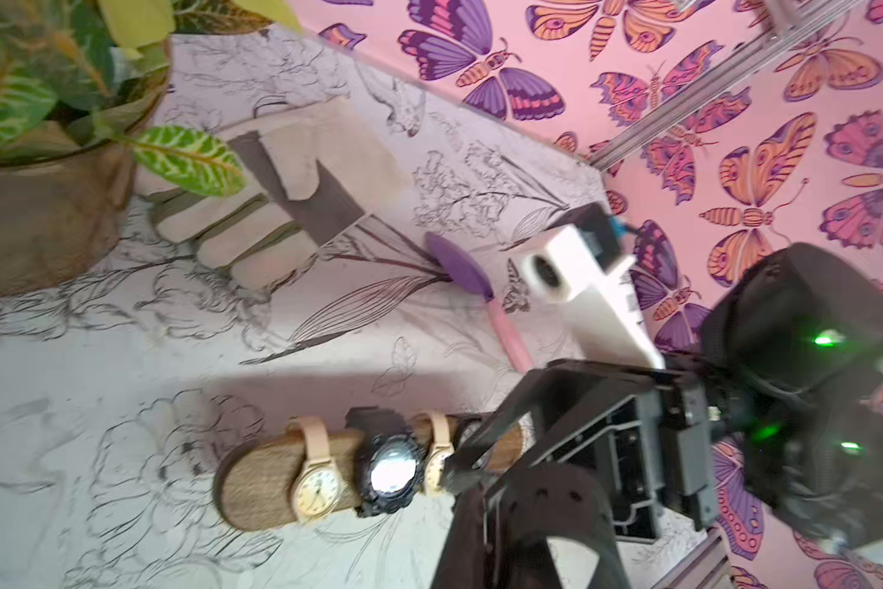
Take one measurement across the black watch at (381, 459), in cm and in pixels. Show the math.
True span ≈ 4.9 cm
Edges: (355, 463), (423, 455)
Span in pixels = √((423 − 355)² + (463 − 455)²) = 68 px
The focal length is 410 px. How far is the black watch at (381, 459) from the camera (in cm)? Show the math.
Depth = focal length × true span ÷ span in pixels = 410 × 4.9 ÷ 68 = 29.5 cm
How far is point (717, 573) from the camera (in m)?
0.710
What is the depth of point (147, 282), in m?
0.319
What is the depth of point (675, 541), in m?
0.662
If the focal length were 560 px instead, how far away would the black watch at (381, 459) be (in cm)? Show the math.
Depth = focal length × true span ÷ span in pixels = 560 × 4.9 ÷ 68 = 40.4 cm
